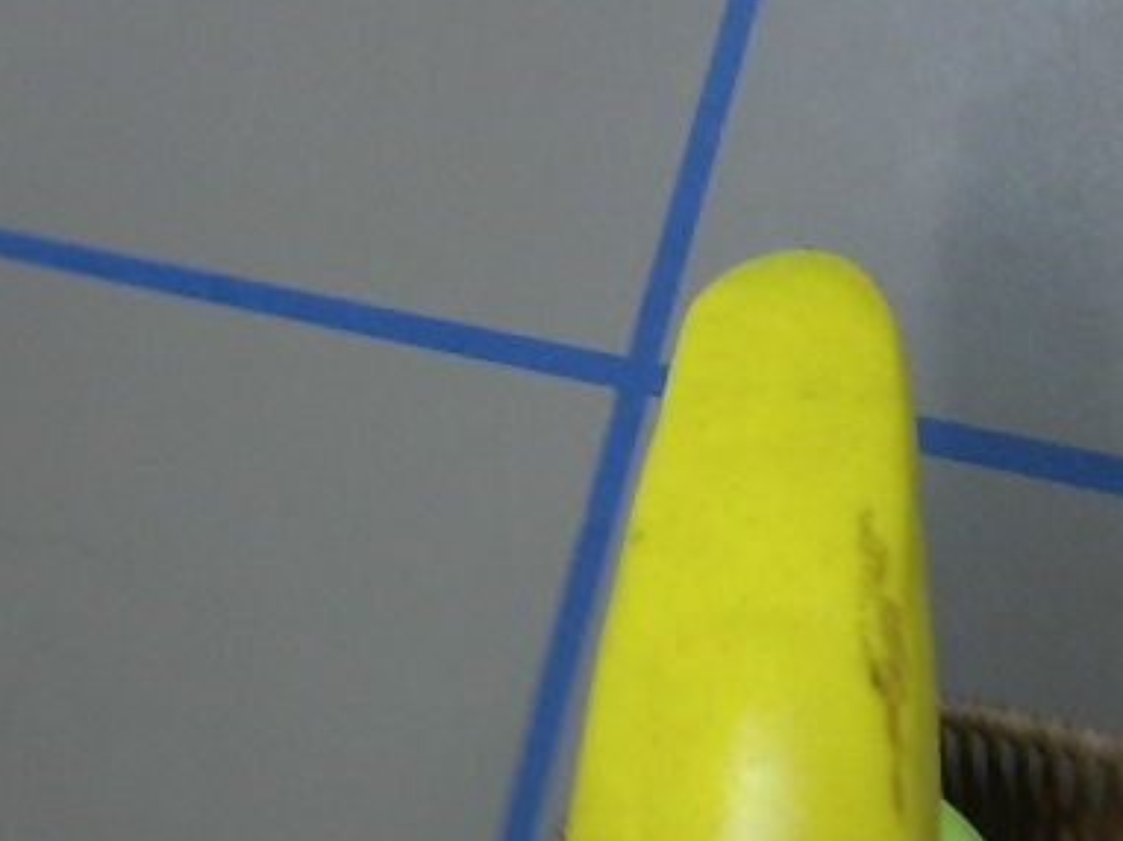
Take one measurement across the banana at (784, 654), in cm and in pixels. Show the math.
Actual size ≈ 3.9 cm
Edges: (598, 654), (933, 654)
Apparent size = 933 - 598 = 335 px
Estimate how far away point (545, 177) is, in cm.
41.3
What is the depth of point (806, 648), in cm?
14.3
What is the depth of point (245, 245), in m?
0.44
